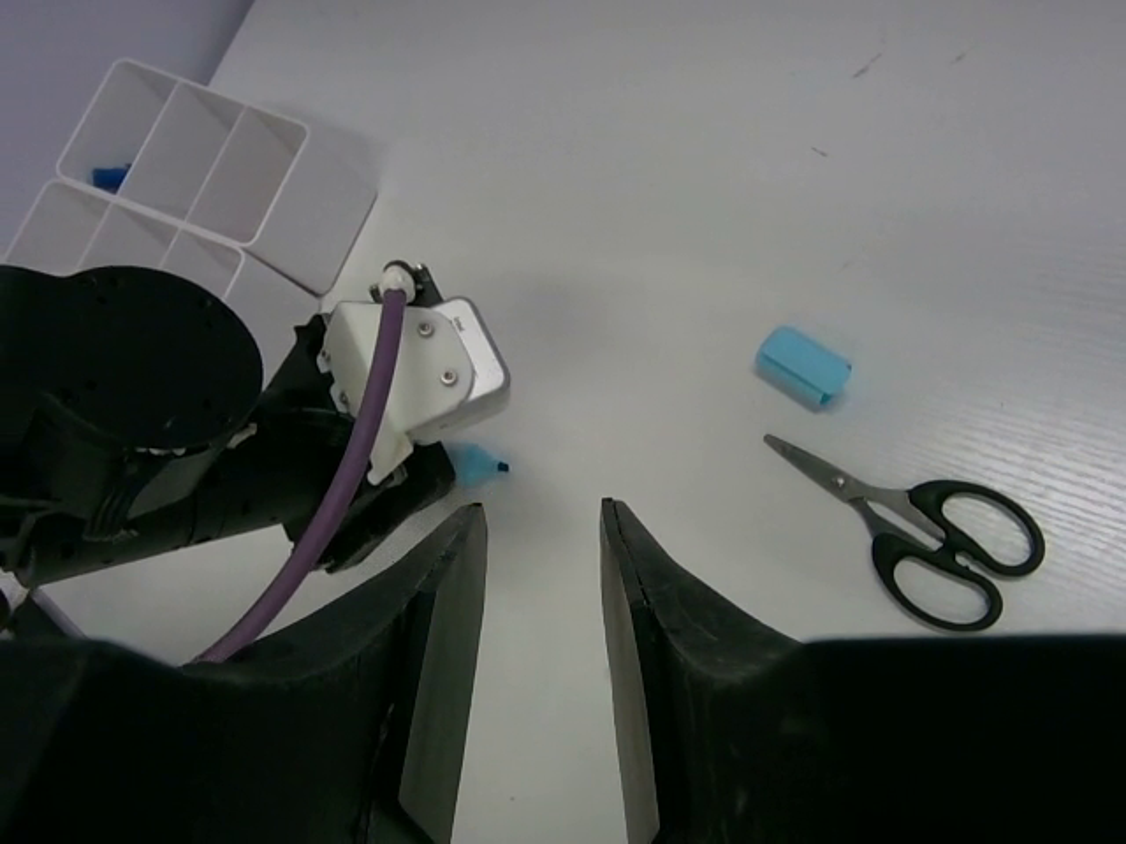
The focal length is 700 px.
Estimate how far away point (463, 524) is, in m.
0.127
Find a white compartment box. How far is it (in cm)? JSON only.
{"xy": [229, 167], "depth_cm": 46.7}
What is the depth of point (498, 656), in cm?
35.5
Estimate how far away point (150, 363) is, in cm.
18.1
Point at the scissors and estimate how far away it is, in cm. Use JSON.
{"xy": [917, 505], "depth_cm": 28.4}
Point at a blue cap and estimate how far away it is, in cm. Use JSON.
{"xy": [811, 373], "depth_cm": 31.0}
